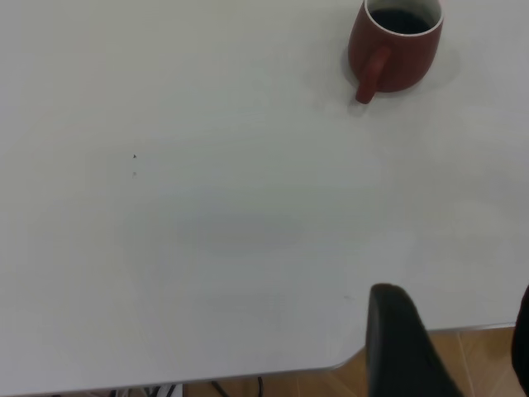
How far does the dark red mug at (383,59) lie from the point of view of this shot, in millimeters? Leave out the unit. 514
